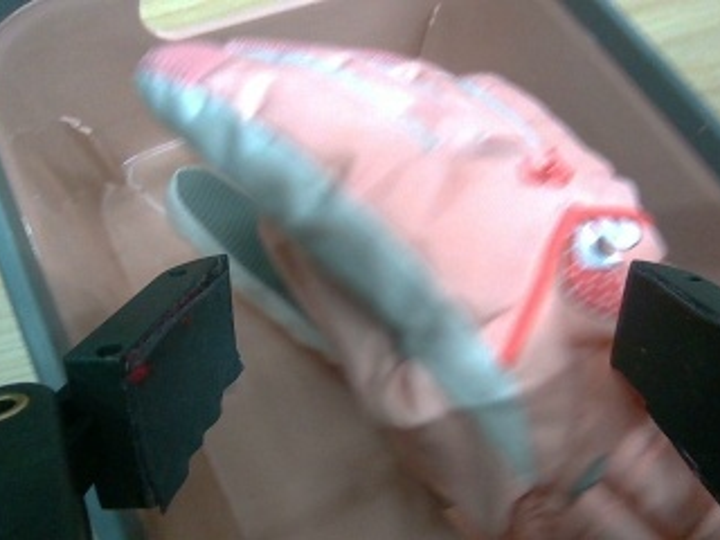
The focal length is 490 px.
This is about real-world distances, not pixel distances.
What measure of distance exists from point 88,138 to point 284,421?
0.420 feet

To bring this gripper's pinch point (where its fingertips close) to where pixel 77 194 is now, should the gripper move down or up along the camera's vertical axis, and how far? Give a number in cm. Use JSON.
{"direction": "up", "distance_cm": 3.4}

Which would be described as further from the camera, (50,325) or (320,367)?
(320,367)

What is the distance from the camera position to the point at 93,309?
0.470 feet

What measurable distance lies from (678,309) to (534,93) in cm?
14.7

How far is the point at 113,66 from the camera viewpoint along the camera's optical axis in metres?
0.173

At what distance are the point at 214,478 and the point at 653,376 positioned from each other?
0.142 meters

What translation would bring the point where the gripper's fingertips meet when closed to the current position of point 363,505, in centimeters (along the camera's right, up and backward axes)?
(-1.4, -7.7, -6.1)

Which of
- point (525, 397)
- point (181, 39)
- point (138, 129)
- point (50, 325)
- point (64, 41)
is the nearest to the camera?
point (525, 397)

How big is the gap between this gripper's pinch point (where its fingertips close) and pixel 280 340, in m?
0.092

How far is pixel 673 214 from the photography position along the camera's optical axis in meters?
0.165

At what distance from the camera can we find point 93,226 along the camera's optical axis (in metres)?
0.185

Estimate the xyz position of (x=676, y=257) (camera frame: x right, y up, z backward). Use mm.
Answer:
(113, 4, -169)

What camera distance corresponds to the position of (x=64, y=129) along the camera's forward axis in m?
0.171

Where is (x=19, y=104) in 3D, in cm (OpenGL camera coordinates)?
(-10.2, 5.0, -14.9)

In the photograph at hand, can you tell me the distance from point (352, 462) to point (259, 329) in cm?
6.0

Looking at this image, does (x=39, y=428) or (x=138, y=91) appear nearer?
(x=39, y=428)

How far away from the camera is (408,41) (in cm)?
22.9

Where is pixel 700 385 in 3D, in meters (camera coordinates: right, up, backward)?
(0.051, -0.017, -0.070)

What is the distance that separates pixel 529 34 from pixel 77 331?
0.188 m

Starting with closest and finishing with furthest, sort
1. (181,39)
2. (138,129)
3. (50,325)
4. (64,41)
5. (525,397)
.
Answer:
(525,397) < (50,325) < (64,41) < (181,39) < (138,129)

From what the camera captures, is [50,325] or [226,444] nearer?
[50,325]

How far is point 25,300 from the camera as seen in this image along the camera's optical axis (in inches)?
4.22

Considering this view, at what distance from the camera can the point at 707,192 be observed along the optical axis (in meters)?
0.153

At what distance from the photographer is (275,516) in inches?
6.59

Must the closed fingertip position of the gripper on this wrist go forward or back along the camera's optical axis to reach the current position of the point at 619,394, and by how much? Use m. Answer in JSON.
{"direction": "back", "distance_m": 0.022}

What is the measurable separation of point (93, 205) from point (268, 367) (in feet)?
0.303
